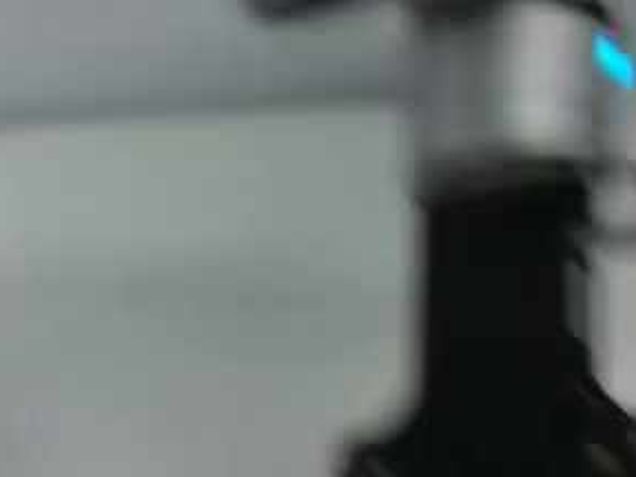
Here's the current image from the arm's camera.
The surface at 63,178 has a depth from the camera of 30in.
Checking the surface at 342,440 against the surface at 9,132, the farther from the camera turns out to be the surface at 9,132.
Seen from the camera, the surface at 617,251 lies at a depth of 27in.
